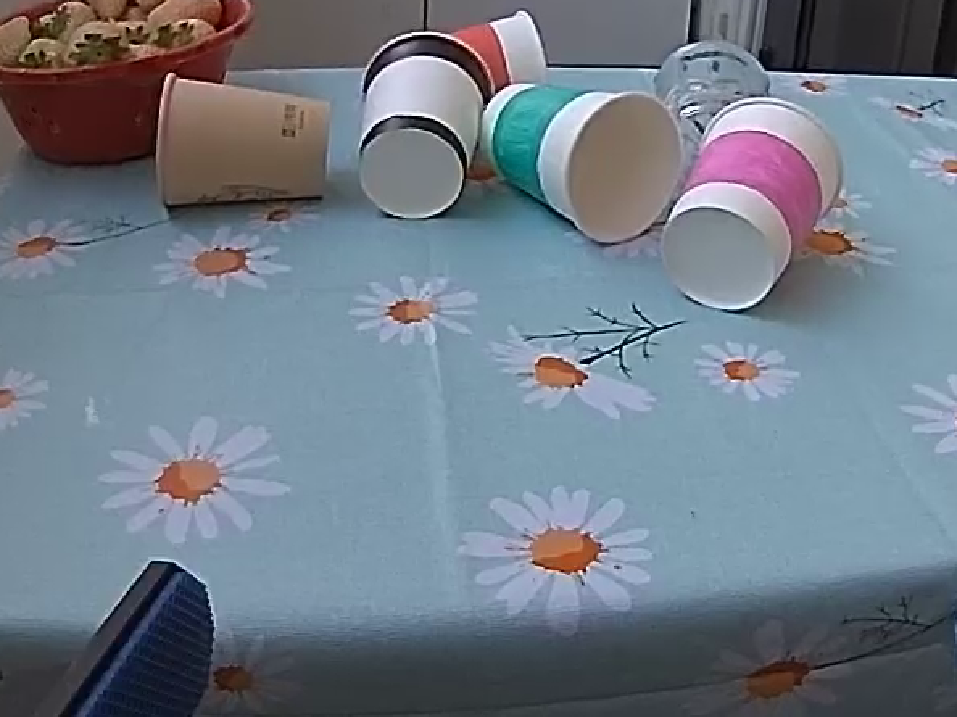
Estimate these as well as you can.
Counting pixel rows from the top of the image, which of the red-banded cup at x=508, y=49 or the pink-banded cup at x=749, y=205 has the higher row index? the pink-banded cup
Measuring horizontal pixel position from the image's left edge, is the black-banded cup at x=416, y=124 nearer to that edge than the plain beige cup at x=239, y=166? no
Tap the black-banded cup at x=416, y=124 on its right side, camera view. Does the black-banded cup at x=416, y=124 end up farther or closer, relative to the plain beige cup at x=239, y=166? closer
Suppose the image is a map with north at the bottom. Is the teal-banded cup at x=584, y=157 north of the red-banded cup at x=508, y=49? yes
